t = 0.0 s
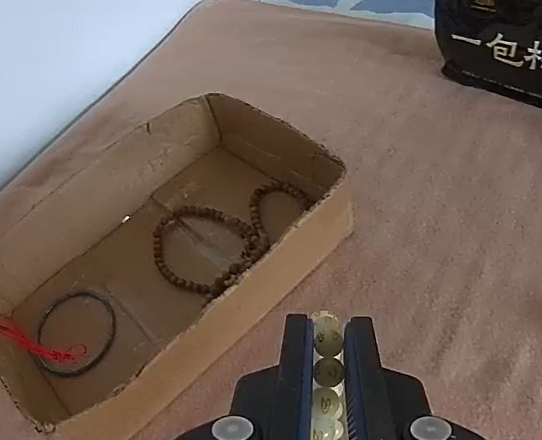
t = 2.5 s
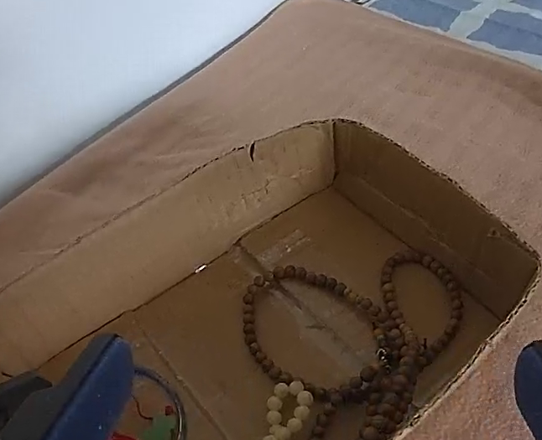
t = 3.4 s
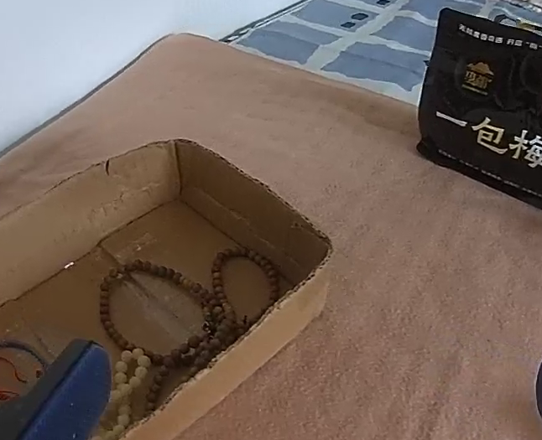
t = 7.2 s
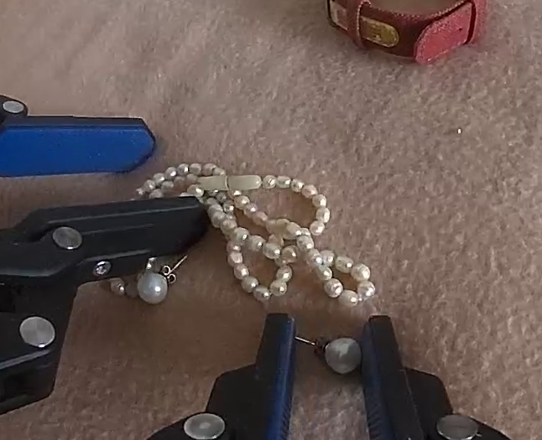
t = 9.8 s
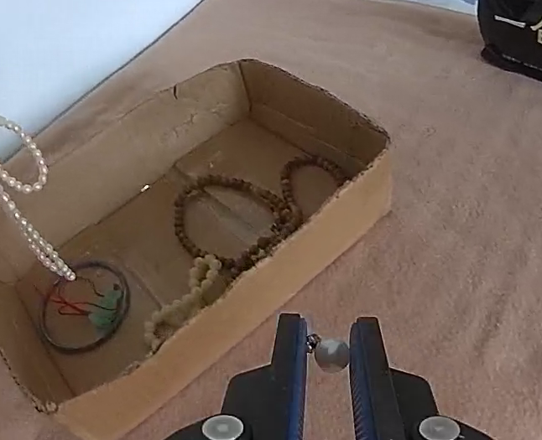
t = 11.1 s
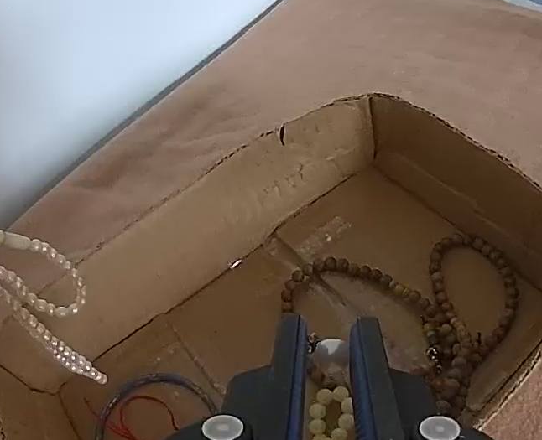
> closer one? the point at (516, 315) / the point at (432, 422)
The point at (432, 422)
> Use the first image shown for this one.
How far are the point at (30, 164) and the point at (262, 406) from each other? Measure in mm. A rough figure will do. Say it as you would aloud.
Five hundred ten millimetres
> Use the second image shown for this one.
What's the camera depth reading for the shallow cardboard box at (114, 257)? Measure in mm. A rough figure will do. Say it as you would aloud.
Two hundred eighty millimetres
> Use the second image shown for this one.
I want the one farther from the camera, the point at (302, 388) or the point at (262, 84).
The point at (262, 84)
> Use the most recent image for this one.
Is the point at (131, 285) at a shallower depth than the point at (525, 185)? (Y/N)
N
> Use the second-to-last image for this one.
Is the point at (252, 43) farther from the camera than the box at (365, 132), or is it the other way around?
The point at (252, 43)
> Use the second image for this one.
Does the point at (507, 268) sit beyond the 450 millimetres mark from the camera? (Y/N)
N
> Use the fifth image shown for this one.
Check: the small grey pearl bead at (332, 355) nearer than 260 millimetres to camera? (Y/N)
Y
